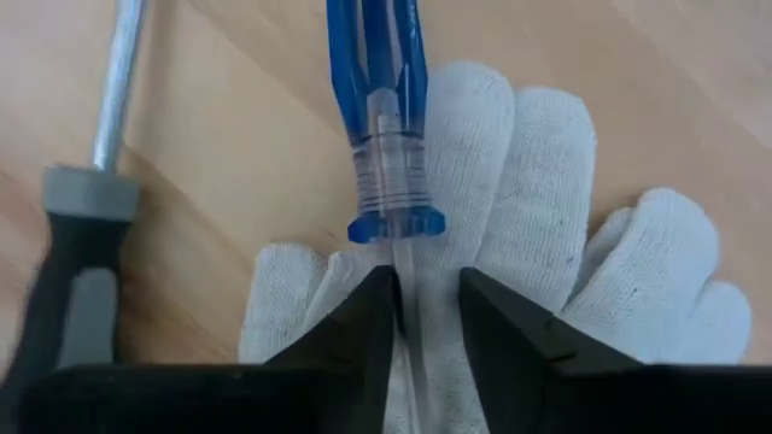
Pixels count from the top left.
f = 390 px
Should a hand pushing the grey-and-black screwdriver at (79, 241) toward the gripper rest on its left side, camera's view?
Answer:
Yes.
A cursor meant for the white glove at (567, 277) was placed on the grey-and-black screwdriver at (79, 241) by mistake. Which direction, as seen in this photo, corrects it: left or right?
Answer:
Right.
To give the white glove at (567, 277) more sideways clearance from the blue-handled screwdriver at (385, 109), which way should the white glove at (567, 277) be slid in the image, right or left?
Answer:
Right.
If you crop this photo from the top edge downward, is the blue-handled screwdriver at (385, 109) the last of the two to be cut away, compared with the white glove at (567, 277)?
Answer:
No.
